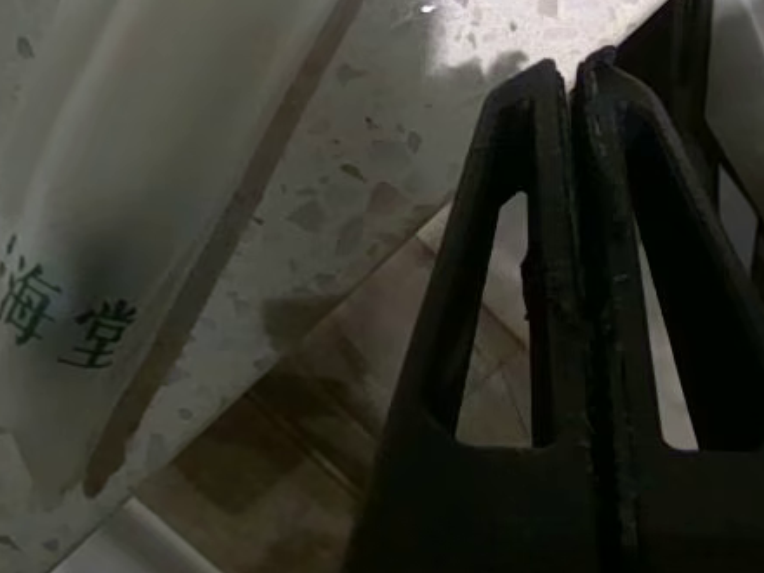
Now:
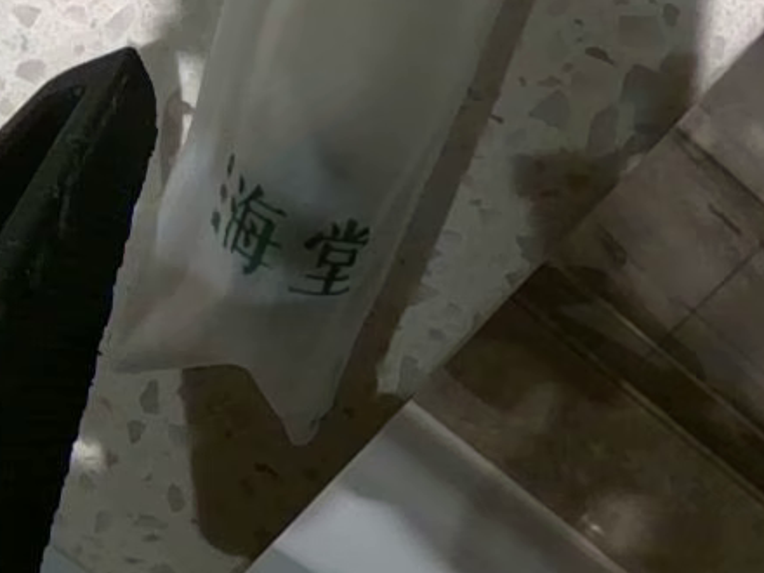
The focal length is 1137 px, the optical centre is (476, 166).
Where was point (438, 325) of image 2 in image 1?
[188, 405]
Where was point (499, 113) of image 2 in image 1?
[261, 216]
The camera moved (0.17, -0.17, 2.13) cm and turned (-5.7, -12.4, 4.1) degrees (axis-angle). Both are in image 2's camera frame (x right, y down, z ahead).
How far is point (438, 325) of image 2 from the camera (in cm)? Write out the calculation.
Match in image 1: (188, 405)
Lens distortion: small
With the camera's turn undone = (188, 405) rotated by (5.7, 12.4, -4.1) degrees = (455, 294)
Shift in y = 294 - 325 = -31 px
Pixels from centre = 294 - 166 = 128 px
Depth = (focal length × move down - pixels from centre × move ahead) / shift = (1137 × (-0.17) - 128 × 2.13) / (-31) = (-193.29 - 272.64) / (-31) = -465.93 / (-31) = 15.0 cm
